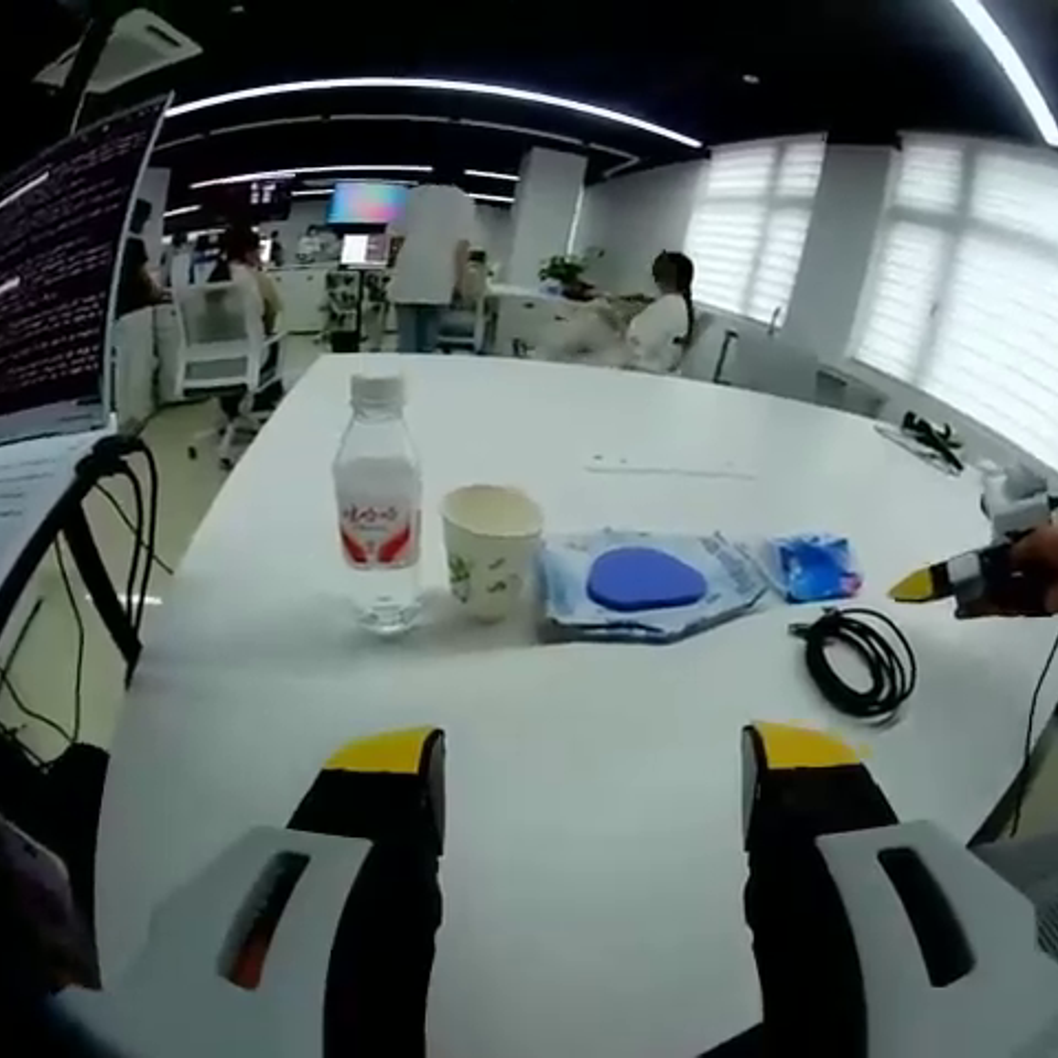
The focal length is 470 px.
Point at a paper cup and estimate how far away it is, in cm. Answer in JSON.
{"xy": [492, 549], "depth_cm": 29.4}
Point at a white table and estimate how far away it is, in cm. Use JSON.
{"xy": [600, 728], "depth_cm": 27.4}
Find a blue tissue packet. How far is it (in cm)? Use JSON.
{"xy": [812, 565], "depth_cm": 47.7}
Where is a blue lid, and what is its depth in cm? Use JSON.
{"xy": [640, 583], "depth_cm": 39.3}
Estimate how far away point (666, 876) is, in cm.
19.4
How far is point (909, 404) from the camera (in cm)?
228.9
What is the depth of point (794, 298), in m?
3.068
